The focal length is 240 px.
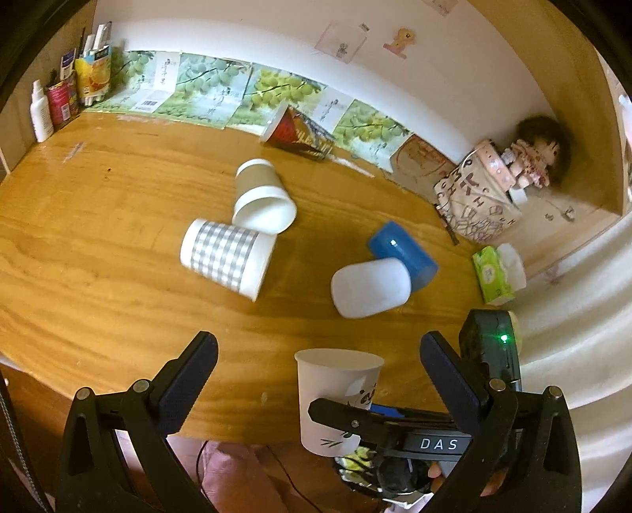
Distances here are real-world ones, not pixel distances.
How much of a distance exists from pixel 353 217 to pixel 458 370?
0.336 metres

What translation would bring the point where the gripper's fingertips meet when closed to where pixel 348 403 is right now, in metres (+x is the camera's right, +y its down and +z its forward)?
(0.023, 0.065, 0.021)

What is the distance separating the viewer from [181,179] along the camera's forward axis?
281mm

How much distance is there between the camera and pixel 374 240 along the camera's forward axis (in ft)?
1.099

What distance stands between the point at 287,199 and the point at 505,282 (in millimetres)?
515

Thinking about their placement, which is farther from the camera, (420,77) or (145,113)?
(420,77)

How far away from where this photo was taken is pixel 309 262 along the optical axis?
312mm

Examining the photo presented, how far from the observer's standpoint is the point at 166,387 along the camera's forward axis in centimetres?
6.5

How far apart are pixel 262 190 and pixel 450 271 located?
40.5 centimetres

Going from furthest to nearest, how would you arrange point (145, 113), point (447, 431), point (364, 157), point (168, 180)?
point (364, 157) → point (145, 113) → point (168, 180) → point (447, 431)

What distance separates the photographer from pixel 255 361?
0.757ft

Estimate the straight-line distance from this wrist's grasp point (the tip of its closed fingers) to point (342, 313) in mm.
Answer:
157

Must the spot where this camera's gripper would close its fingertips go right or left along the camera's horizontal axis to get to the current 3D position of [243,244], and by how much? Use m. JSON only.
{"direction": "left", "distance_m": 0.065}

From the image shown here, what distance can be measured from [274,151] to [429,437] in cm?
42.5

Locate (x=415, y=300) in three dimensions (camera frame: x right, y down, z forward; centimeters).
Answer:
(15.9, 5.8, 36.7)

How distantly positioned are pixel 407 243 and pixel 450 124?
35.0 centimetres

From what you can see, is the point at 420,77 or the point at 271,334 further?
the point at 420,77

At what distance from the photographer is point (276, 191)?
9.88 inches

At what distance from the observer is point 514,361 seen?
10.0cm

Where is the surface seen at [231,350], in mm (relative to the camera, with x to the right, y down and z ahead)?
(-87, 88, 225)

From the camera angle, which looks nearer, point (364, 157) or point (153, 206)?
point (153, 206)

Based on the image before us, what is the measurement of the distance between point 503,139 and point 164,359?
77.6 centimetres

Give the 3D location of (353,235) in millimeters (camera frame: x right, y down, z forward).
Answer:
(57, -44, 369)

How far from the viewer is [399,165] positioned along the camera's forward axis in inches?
21.33

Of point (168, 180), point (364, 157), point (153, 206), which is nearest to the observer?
point (153, 206)

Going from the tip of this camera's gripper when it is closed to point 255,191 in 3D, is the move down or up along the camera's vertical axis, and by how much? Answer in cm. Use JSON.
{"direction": "up", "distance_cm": 11.3}

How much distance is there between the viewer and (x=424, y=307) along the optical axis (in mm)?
371
